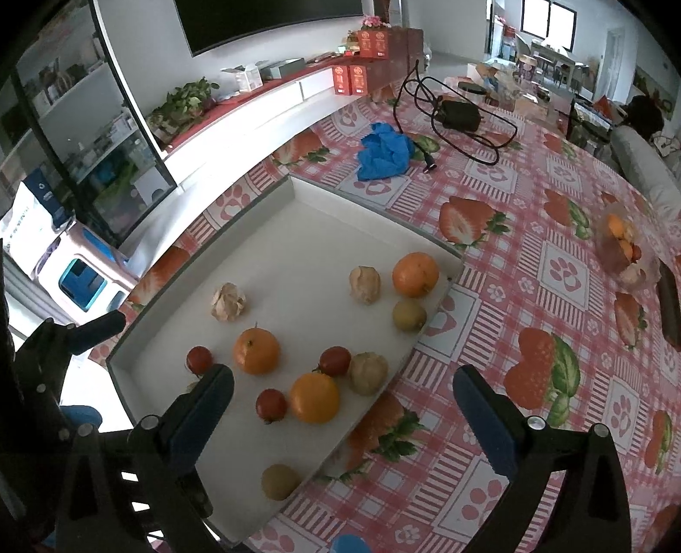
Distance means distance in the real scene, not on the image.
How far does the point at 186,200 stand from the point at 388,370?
1.462 metres

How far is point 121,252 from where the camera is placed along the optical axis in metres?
1.076

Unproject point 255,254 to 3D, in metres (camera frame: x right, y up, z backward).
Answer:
(-0.088, 0.023, -0.265)

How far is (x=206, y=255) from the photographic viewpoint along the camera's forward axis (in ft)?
0.803

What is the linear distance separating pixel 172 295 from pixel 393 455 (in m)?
0.244

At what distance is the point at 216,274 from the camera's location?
25.7 cm

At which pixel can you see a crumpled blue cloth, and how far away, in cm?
(385, 151), 33.3 cm

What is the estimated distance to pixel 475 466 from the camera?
0.463ft

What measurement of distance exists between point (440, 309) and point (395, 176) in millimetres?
185

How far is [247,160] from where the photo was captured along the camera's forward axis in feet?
4.455

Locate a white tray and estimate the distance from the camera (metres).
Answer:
(271, 236), 0.277 metres

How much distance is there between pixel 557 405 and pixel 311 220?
306 mm

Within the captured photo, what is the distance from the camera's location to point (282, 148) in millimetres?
320

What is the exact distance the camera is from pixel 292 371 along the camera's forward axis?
196 millimetres

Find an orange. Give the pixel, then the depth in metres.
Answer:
(314, 396), 0.157 metres

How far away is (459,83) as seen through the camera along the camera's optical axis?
635mm

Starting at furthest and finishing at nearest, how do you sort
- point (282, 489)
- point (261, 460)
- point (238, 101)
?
1. point (238, 101)
2. point (261, 460)
3. point (282, 489)

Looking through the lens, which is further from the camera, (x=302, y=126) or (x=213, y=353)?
(x=302, y=126)

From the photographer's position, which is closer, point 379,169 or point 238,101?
point 379,169

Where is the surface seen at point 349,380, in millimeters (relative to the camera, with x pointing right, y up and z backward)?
(6, -77, -187)
